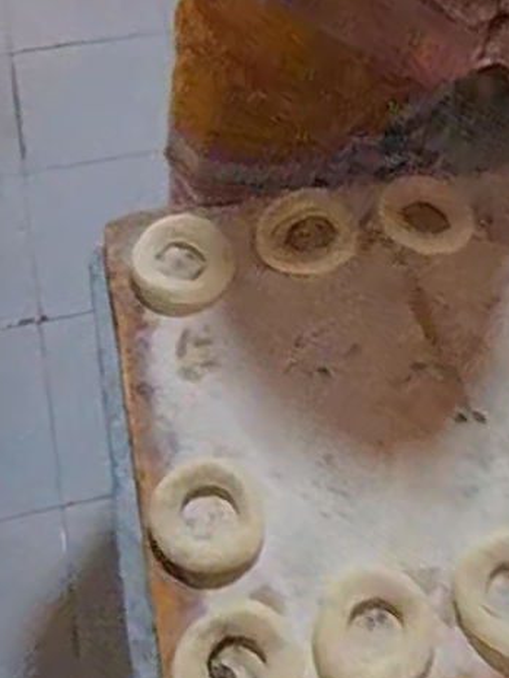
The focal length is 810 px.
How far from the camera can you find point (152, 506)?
22.34 inches

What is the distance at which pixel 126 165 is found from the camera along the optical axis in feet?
6.222

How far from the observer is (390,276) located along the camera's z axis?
65.8 centimetres

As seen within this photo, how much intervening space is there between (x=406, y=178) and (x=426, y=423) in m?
0.227

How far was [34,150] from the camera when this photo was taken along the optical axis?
194.1 cm

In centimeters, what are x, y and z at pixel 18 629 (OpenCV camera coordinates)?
(-41.1, 50.8, 147.5)

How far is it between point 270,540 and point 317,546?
3.2cm

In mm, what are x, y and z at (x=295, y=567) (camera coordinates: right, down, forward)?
(28, 153, 549)

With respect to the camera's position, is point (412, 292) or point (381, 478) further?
point (412, 292)

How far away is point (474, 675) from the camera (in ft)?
1.700

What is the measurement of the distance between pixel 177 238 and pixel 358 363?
0.182 m

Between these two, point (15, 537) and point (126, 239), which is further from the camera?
point (15, 537)

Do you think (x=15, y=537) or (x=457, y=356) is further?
(x=15, y=537)

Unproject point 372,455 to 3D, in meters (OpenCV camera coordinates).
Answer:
(0.086, 0.084, 0.586)

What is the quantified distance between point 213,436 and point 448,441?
0.562 feet

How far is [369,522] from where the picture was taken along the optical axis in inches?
22.07

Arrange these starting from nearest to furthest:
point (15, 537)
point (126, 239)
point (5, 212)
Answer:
point (126, 239) → point (15, 537) → point (5, 212)

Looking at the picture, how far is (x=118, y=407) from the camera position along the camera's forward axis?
2.042 ft

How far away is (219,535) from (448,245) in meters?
0.304

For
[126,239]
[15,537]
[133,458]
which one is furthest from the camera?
[15,537]

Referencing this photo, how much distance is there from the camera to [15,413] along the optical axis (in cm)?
157.6

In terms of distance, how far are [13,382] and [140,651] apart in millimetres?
1115

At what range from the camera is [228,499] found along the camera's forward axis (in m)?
0.574
